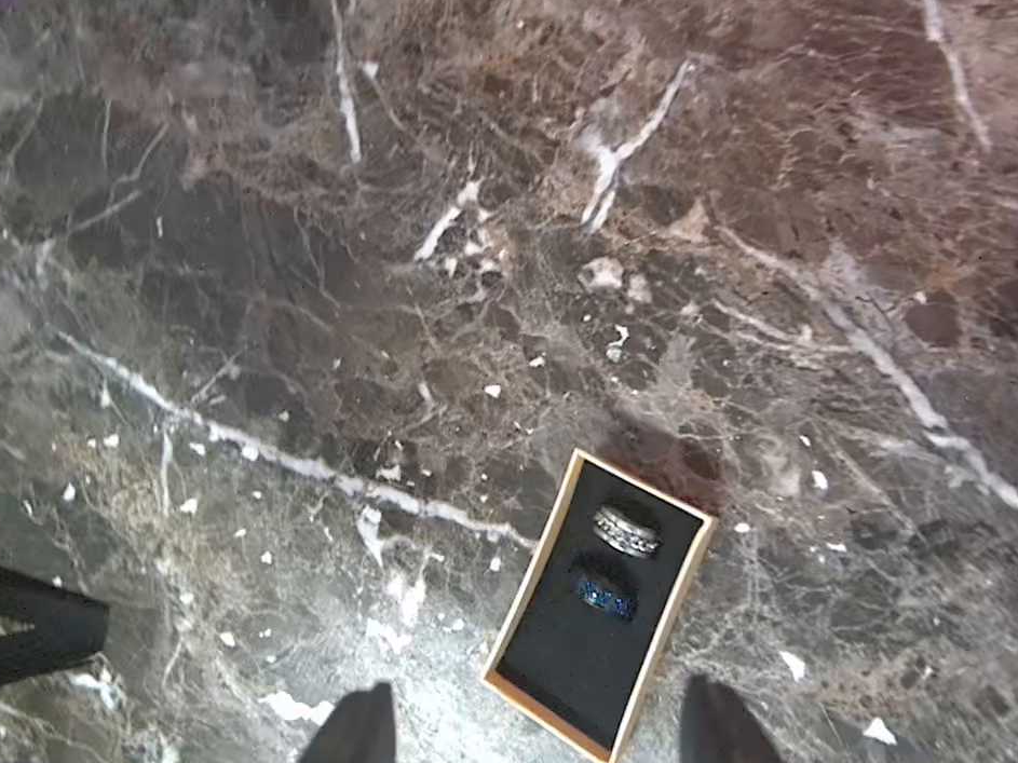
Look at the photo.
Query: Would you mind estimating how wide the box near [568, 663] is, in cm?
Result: About 4.9 centimetres.
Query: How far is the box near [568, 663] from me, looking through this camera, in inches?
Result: About 9.3 inches.
